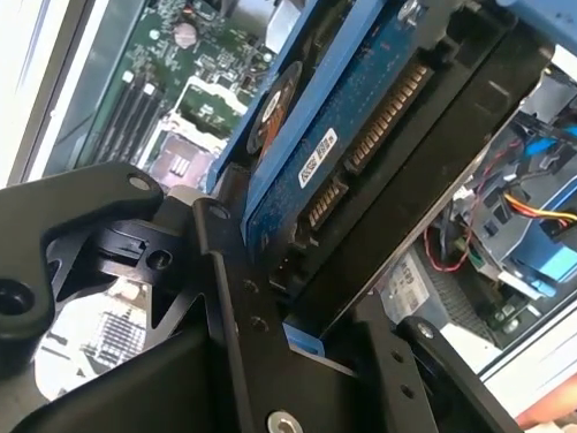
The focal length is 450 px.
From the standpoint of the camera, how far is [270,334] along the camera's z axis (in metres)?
0.08

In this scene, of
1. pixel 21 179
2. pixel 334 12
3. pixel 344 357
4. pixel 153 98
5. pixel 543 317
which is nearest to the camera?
pixel 344 357

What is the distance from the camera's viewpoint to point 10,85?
0.43 meters

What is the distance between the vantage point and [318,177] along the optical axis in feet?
0.33

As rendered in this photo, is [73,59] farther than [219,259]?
Yes

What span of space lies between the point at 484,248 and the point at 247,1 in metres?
0.29

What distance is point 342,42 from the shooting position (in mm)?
114

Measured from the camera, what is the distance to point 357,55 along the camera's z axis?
10.7cm

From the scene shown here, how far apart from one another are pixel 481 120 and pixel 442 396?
0.198ft

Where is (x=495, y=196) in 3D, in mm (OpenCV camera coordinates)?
(177, -17, 400)

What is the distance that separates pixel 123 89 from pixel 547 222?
1.193 ft

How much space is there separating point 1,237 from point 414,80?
77 mm

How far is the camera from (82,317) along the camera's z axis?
57.1 centimetres

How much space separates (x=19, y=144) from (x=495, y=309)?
1.336ft

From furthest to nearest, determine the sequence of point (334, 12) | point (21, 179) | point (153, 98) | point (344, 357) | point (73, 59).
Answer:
point (153, 98)
point (21, 179)
point (73, 59)
point (334, 12)
point (344, 357)

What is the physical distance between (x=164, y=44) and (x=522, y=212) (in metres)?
0.32

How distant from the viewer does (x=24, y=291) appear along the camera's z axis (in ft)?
0.21

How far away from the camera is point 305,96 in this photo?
124mm

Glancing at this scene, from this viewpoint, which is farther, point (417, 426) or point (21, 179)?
point (21, 179)

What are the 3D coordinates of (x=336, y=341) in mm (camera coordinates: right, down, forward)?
(11, 29, 107)

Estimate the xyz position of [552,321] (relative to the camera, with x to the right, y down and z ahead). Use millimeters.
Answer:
(212, 85, 373)

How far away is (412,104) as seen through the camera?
8.8 centimetres
